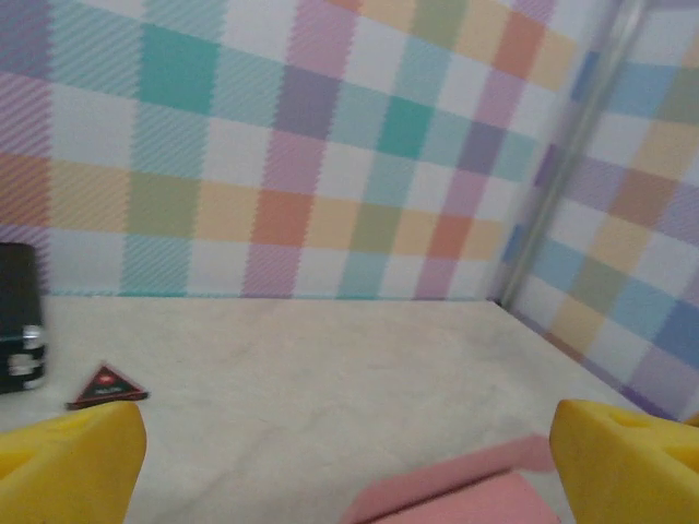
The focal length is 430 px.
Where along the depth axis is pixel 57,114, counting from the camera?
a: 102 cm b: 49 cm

b

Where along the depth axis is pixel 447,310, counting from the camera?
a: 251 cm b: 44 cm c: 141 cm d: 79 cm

d

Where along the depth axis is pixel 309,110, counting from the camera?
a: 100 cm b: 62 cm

b

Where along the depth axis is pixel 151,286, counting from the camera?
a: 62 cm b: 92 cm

a

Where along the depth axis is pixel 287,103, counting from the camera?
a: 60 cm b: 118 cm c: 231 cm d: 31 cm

a

